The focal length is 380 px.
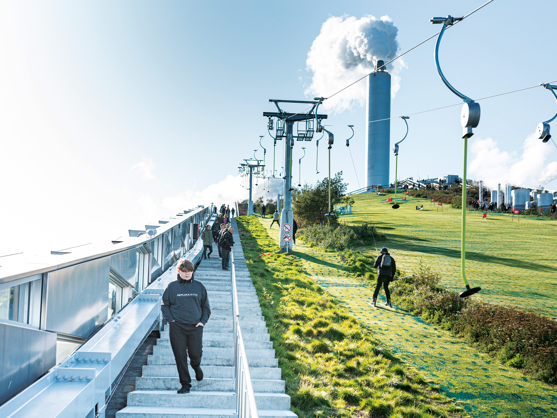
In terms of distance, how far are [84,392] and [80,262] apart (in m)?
1.37

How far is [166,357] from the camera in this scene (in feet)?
19.8

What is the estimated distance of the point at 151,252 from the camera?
25.5ft

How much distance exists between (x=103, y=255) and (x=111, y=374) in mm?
1444

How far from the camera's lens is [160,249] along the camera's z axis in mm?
8762

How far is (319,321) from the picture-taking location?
32.1ft

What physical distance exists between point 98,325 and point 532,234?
28.3m

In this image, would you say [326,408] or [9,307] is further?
[326,408]

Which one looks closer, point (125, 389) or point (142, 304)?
point (125, 389)

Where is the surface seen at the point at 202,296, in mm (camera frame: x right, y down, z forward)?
(-1042, 1185, 5095)

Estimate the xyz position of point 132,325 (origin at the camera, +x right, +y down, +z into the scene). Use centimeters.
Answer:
(-207, 167, 531)

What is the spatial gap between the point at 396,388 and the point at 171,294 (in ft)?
14.9

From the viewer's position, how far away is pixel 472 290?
567 centimetres

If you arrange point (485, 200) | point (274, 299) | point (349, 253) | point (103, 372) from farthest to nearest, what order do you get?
point (485, 200) → point (349, 253) → point (274, 299) → point (103, 372)

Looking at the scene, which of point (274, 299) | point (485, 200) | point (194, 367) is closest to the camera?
point (194, 367)

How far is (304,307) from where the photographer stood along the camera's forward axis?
35.8 feet

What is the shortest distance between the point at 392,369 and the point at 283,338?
8.00ft

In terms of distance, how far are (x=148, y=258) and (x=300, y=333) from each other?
4.01 m

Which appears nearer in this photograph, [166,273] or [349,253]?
[166,273]

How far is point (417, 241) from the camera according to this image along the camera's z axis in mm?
23123

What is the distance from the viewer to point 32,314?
345 centimetres

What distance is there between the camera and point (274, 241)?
24874 millimetres

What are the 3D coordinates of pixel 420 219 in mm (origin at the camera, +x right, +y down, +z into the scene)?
(12352, 902, 33084)
